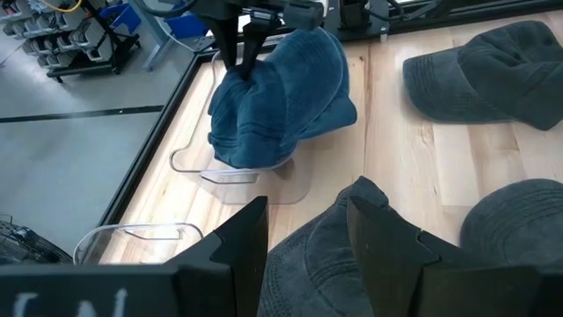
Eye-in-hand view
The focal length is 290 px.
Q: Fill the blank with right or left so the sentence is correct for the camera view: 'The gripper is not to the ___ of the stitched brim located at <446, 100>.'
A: right
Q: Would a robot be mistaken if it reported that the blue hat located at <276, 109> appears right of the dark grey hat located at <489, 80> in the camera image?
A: yes
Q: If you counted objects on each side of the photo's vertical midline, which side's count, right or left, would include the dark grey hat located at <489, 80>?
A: right
